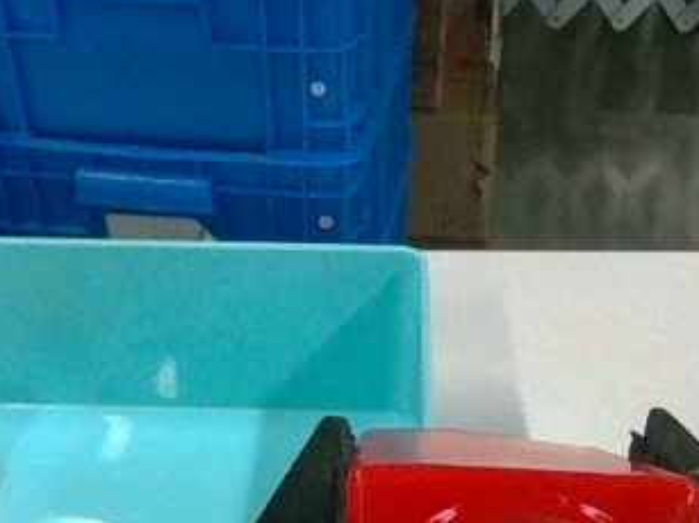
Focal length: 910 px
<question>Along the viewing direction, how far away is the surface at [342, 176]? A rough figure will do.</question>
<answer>Around 26 in</answer>
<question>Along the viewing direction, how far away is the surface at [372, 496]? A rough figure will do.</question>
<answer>Around 3 in</answer>
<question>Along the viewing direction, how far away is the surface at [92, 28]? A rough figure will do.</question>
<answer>Around 25 in</answer>
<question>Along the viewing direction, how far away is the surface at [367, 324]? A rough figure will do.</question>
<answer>Around 18 in</answer>
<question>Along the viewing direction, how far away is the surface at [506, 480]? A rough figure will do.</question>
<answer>Around 3 in</answer>
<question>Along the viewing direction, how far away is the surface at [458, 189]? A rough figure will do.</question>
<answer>Around 45 in</answer>
